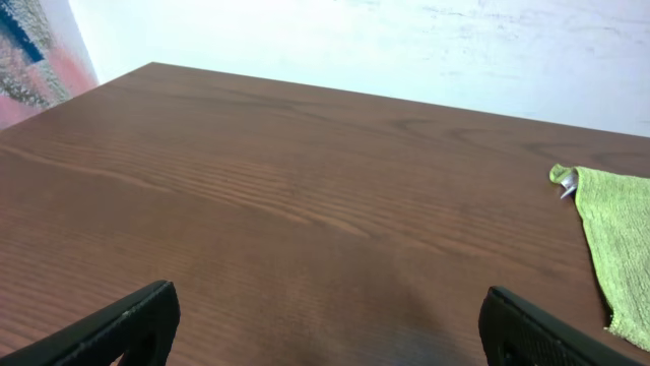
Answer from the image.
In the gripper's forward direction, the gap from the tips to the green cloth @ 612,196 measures 0.258 m.
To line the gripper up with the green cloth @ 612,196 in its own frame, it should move 0.326 m right and 0.105 m down.
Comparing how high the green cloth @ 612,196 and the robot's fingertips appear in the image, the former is higher.
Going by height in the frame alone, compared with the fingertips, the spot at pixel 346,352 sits lower.
